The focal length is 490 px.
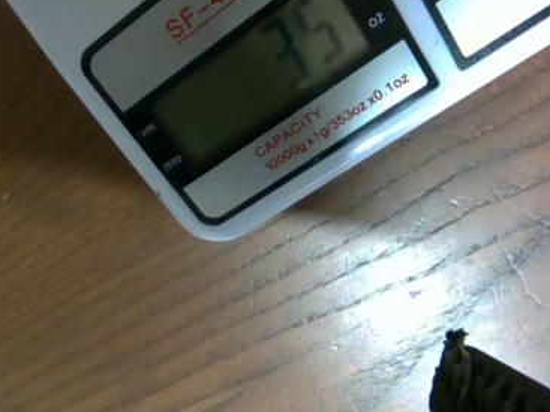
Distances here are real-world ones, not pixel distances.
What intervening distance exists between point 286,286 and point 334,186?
0.04 meters

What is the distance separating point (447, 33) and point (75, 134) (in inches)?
4.04

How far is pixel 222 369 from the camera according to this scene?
0.16 meters

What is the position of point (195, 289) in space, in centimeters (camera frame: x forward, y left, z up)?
(15.3, 2.6, -2.7)

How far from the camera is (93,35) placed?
0.362 ft

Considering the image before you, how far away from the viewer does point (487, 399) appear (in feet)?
0.29

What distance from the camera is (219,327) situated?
0.16 m

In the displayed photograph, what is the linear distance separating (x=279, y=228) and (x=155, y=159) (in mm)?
45

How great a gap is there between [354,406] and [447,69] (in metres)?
0.11

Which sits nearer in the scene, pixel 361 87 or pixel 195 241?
pixel 361 87

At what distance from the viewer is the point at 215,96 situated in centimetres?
11.8

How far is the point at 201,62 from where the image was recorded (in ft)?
0.38

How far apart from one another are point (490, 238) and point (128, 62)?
11.1 centimetres

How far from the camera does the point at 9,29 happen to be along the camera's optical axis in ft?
0.43

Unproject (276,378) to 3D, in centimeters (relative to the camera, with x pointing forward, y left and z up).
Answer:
(16.2, 0.0, -5.7)

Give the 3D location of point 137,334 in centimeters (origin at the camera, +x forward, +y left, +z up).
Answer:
(15.8, 4.6, -4.3)

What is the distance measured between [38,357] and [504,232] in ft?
0.51

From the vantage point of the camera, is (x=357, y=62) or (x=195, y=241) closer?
(x=357, y=62)

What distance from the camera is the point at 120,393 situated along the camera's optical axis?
0.538ft

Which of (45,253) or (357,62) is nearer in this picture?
(357,62)

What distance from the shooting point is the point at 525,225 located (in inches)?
5.78
